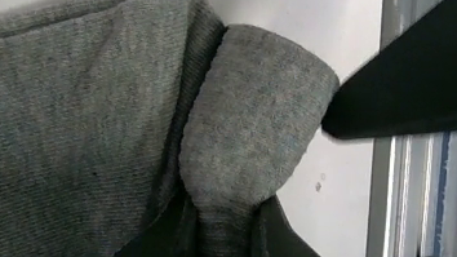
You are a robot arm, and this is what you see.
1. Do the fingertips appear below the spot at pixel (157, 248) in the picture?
No.
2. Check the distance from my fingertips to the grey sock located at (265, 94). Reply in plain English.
The grey sock located at (265, 94) lies roughly 4 cm from the fingertips.
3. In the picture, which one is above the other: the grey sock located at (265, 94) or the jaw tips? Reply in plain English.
In the picture, the grey sock located at (265, 94) is above the jaw tips.
